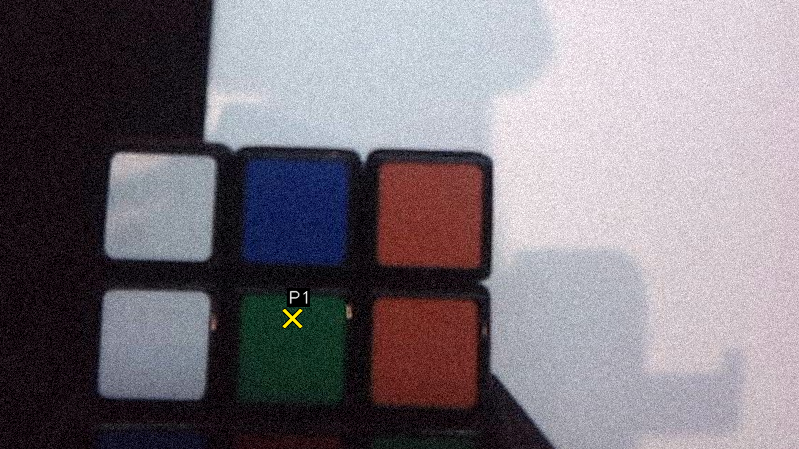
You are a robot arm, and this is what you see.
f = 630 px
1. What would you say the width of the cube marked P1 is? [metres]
0.016 m
